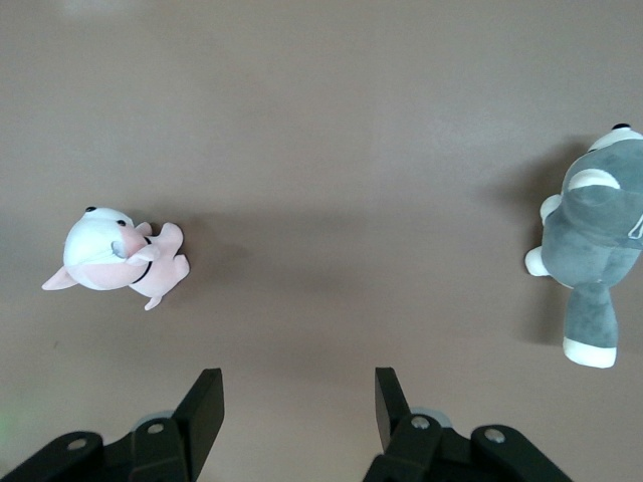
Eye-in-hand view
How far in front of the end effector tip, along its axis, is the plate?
This photo doesn't show any plate.
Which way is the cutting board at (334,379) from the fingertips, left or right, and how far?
I can't spot any cutting board.
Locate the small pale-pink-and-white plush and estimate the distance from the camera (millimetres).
(116,256), 499mm
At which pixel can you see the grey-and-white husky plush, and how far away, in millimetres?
(593,222), 404mm
